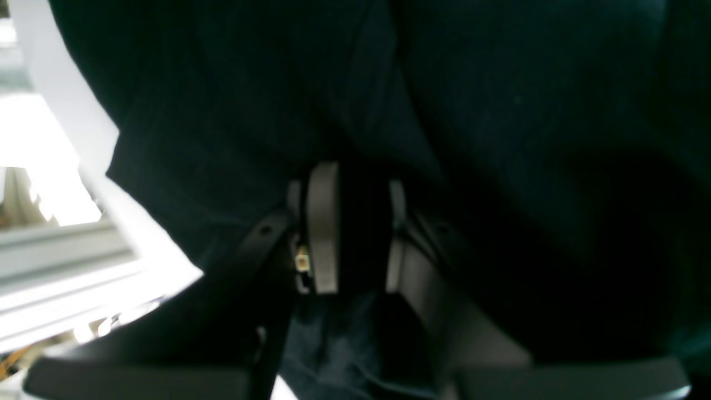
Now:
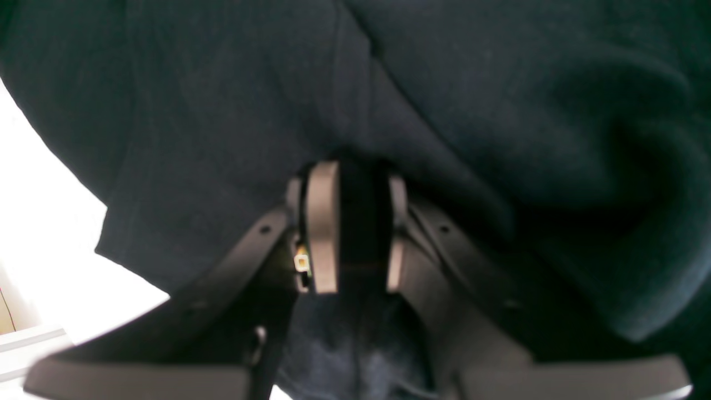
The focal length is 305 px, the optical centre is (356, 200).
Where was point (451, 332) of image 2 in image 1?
on the gripper
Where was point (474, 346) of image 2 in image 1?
on the gripper
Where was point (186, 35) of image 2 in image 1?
out of view
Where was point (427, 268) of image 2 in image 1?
on the gripper
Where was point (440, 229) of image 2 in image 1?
on the gripper
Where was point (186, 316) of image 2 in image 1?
on the gripper
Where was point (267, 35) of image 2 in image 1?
out of view
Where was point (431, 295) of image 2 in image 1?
on the gripper
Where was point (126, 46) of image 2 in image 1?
out of view
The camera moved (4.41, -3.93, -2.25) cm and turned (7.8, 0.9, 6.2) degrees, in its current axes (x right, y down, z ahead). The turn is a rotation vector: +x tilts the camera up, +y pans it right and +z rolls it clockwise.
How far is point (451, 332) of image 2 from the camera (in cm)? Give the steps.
Same point in image 1: it moves with the camera, so can't triangulate
Depth by eye ≈ 6.9 cm
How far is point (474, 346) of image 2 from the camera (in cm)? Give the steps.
Same point in image 1: it moves with the camera, so can't triangulate
Depth by eye ≈ 5.9 cm
